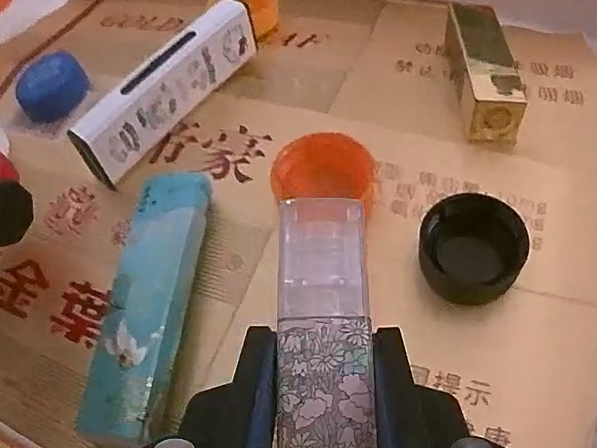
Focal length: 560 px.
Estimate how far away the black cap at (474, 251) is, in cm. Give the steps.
Actual span ≈ 3.2 cm
Edges: (474, 192), (474, 307)
Apparent span = 307 - 192 = 115 px
Distance = focal length * actual span / apparent span = 560 * 3.2 / 115 = 15.6 cm
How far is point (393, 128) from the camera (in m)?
0.188
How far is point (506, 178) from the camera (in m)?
0.171
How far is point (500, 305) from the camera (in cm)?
14.7
